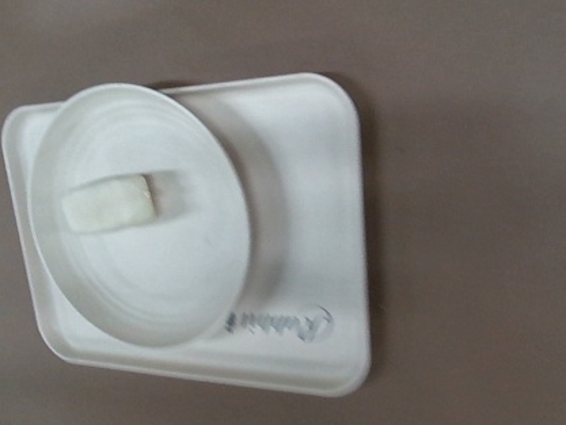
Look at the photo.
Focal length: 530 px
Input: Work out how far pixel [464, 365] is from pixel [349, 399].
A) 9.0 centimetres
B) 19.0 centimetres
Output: A)
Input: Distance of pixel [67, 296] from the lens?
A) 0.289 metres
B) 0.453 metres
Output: B)
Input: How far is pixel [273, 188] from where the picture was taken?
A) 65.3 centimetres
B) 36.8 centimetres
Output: B)
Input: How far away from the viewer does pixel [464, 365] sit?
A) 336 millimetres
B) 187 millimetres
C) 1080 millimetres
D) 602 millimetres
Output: A)
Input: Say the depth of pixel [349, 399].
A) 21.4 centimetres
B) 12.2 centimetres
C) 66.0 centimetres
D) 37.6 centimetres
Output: D)
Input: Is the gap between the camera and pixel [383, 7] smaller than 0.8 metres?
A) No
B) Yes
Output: B)
